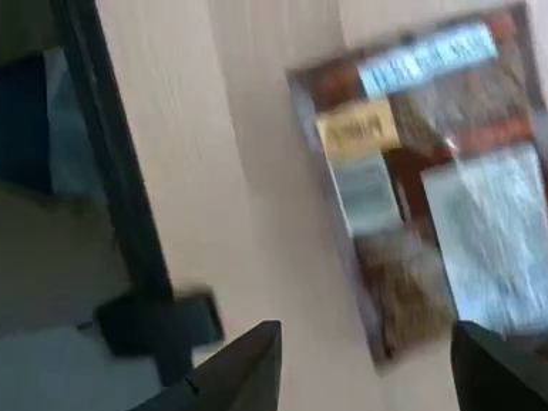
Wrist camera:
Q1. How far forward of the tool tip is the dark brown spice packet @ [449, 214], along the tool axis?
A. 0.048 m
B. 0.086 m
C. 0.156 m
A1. A. 0.048 m

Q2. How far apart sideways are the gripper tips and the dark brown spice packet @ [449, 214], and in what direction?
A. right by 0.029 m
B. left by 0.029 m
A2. A. right by 0.029 m

